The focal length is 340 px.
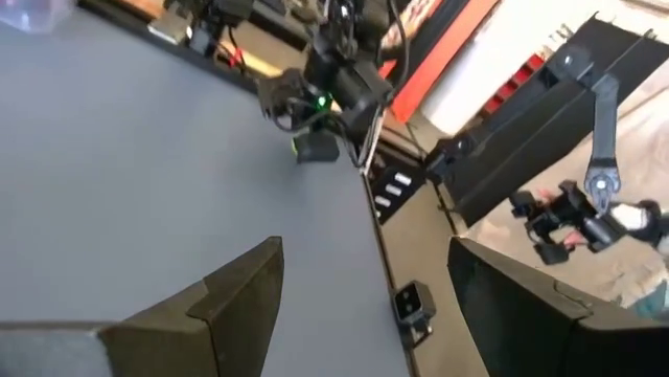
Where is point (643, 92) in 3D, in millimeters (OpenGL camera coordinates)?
(1763, 572, -1931)

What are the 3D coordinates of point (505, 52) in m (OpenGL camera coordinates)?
(1.889, 1.563, -3.776)

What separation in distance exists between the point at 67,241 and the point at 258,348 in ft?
1.01

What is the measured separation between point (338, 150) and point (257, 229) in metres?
0.17

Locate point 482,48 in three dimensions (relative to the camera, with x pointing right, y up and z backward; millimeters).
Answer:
(1616, 1596, -3746)

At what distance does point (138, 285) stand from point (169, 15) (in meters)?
0.55

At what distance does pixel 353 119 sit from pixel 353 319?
0.823ft

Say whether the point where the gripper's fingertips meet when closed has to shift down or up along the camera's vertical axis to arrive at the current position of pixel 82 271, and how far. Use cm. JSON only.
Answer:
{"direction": "down", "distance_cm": 4.9}

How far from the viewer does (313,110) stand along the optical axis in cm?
50.4

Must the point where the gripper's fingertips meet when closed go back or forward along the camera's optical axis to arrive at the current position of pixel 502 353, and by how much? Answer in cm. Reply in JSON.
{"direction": "back", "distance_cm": 3.1}

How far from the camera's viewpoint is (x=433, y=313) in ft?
1.41

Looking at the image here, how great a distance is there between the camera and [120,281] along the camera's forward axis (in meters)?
0.30

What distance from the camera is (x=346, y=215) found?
56.5 cm

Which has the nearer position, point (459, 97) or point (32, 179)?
point (32, 179)

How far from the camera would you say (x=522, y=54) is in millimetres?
3793

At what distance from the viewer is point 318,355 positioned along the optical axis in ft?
1.17

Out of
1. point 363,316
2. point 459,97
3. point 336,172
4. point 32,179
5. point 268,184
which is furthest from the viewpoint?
point 459,97

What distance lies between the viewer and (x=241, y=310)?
7.2cm

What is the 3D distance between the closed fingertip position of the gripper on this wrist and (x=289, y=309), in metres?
0.29

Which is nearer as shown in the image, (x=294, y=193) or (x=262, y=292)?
(x=262, y=292)

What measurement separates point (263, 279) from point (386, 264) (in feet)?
1.53

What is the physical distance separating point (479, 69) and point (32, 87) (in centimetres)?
422.8

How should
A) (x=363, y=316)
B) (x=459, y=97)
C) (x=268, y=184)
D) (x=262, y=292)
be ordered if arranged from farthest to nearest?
1. (x=459, y=97)
2. (x=268, y=184)
3. (x=363, y=316)
4. (x=262, y=292)

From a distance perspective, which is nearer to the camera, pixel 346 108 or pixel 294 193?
pixel 346 108

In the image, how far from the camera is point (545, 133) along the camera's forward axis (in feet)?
8.25

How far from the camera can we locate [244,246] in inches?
15.81

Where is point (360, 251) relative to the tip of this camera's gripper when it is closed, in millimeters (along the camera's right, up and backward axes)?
(25, -72, -408)
